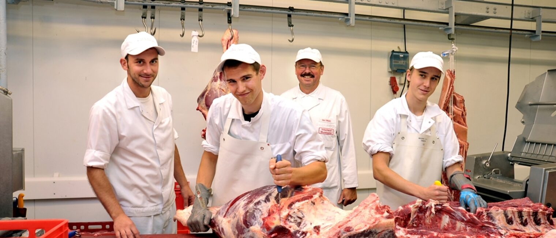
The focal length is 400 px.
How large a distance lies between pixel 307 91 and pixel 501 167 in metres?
1.72

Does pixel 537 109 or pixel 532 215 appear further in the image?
pixel 537 109

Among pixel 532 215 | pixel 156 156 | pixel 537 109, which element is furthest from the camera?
pixel 537 109

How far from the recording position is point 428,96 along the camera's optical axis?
275 cm

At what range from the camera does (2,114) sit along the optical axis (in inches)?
76.0

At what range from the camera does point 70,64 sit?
3.95 metres

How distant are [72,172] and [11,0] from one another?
1.68m

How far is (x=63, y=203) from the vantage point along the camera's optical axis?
396 cm

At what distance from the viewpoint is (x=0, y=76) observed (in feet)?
8.59

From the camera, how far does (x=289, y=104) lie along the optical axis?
232cm

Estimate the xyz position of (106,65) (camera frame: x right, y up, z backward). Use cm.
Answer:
(-173, 54, -404)

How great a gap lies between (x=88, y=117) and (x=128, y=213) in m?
2.00

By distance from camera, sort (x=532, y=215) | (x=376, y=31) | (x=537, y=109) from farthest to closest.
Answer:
(x=376, y=31) → (x=537, y=109) → (x=532, y=215)

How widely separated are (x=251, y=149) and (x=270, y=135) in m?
0.14

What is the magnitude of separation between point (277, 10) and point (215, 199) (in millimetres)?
2239

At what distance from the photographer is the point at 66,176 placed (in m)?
3.98

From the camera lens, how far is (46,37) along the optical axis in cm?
388

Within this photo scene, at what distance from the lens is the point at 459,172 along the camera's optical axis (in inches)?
104

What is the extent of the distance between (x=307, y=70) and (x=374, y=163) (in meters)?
1.29

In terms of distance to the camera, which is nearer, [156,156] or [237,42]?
[156,156]

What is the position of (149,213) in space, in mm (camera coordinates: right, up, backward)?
(-785, -577, -2436)

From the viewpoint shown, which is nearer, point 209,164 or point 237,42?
point 209,164

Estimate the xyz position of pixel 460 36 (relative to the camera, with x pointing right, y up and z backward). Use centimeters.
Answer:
(229, 103, -503)
